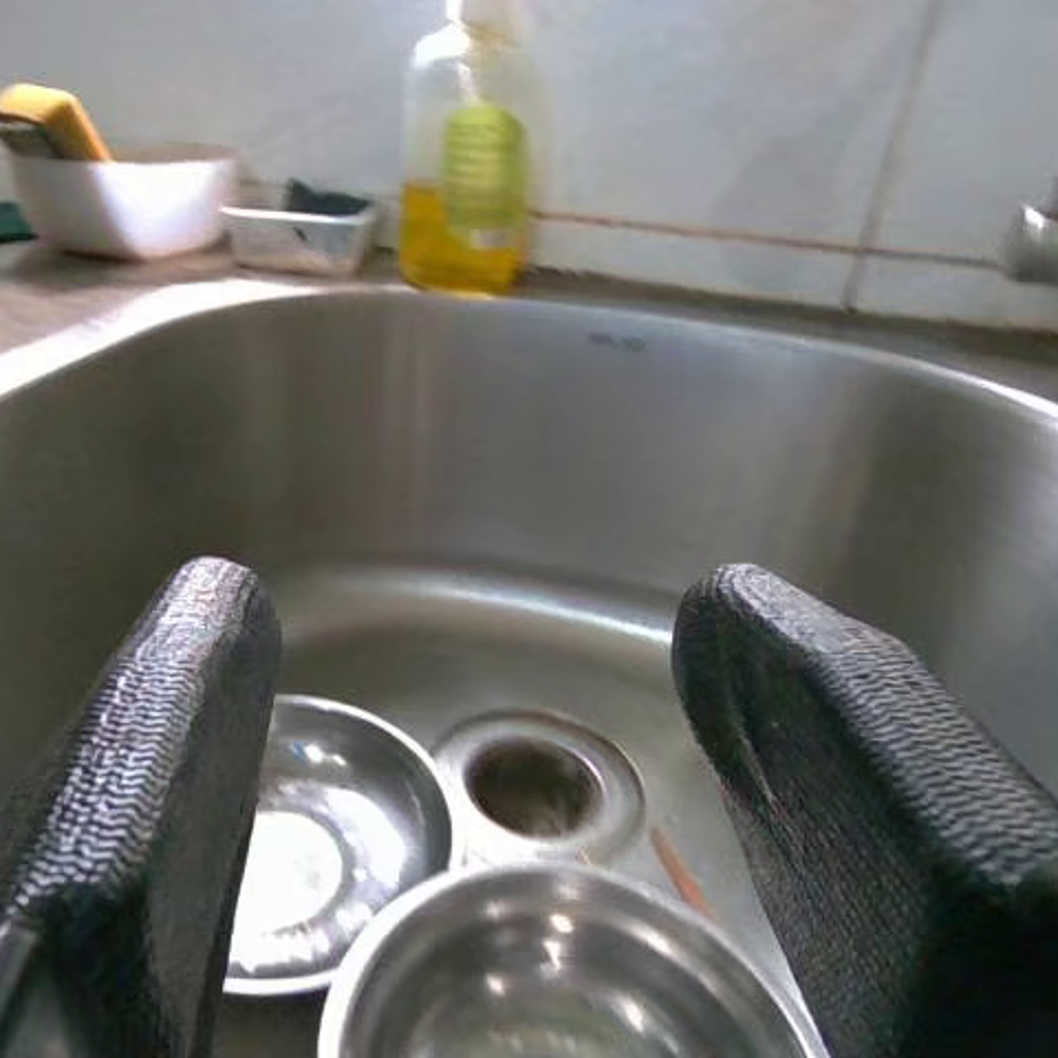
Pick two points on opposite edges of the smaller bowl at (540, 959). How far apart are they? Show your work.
True size ≈ 13.9 cm
Endpoints: (344, 959), (748, 959)
Size in the image = 748 - 344 = 404 px
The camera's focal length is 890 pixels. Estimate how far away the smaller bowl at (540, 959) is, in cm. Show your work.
Distance = focal length × true size / size in the image = 890 × 13.9 / 404 = 30.6 cm
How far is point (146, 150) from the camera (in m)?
0.563
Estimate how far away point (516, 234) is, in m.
0.474
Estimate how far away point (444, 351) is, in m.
0.473
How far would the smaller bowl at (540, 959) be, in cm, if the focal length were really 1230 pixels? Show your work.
Distance = focal length × true size / size in the image = 1230 × 13.9 / 404 = 42.3 cm
